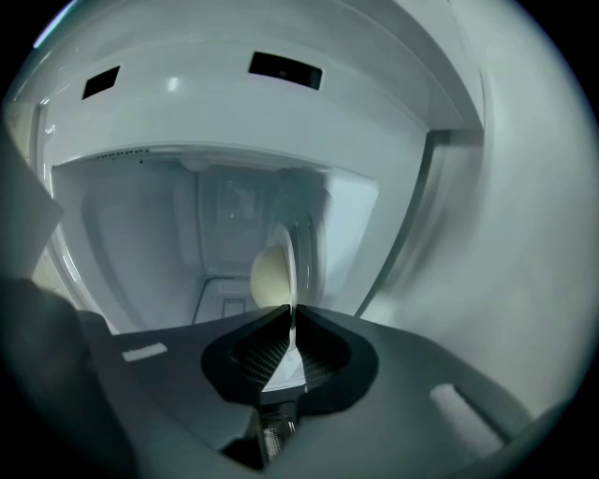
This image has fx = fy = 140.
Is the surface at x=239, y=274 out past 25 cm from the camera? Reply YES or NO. YES
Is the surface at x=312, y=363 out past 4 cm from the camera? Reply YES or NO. YES
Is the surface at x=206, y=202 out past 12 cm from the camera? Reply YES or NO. YES
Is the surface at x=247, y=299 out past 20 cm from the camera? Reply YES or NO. YES
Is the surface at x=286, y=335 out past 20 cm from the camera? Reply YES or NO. NO
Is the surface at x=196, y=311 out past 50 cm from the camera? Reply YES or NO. NO
